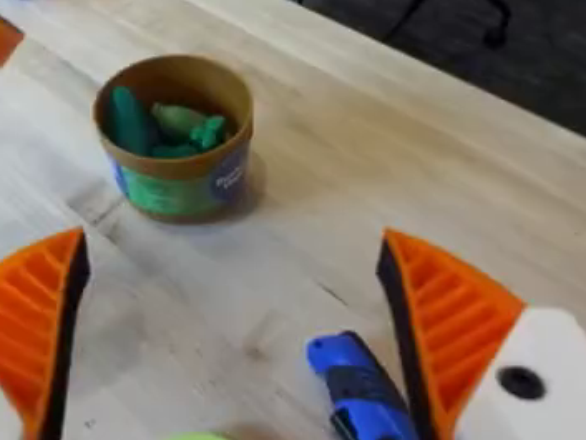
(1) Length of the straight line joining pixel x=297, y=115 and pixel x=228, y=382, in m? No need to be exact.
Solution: It comes to 0.31m.
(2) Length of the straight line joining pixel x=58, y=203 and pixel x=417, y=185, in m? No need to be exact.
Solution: It comes to 0.34m.
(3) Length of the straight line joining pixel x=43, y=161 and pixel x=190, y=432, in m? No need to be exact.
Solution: It comes to 0.32m.
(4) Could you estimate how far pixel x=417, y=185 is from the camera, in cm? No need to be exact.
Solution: 60cm or so.
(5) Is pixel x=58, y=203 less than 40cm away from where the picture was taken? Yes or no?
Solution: No
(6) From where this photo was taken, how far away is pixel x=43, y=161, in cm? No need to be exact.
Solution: 59cm from the camera.
